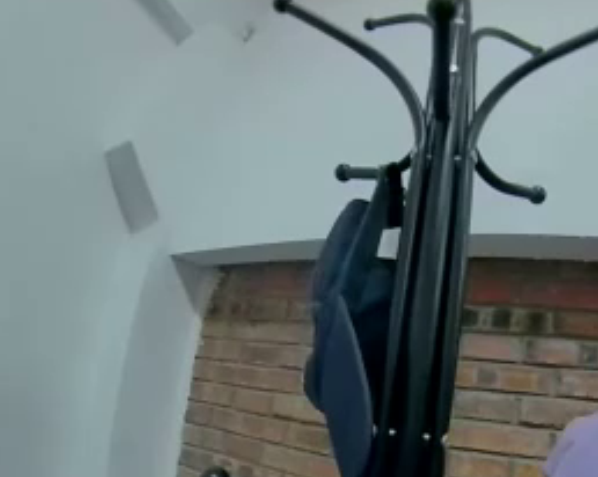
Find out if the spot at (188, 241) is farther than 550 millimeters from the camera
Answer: Yes.
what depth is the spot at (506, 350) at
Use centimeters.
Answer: 54.1 centimeters.
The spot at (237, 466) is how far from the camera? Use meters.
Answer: 0.734 meters.
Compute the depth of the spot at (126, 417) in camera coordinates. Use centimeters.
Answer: 79.9 centimeters.
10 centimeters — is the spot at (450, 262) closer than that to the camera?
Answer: No.
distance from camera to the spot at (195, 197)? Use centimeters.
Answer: 104.1 centimeters.
